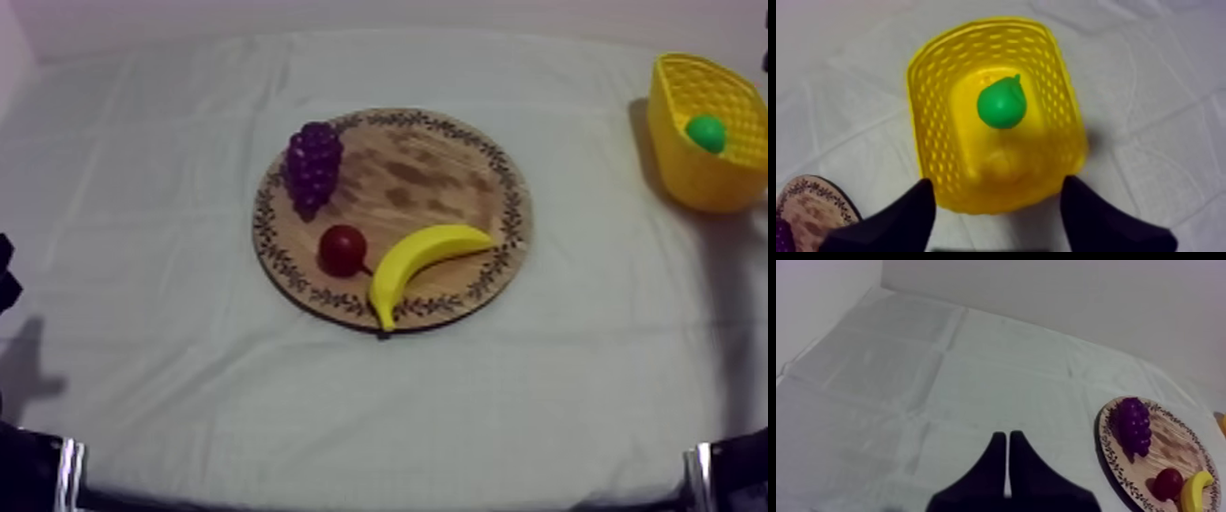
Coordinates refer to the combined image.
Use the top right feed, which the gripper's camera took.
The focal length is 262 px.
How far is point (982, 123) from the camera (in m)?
0.36
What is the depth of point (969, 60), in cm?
35.4
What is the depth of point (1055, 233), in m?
0.33
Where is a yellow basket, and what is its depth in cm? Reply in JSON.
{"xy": [926, 81], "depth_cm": 31.5}
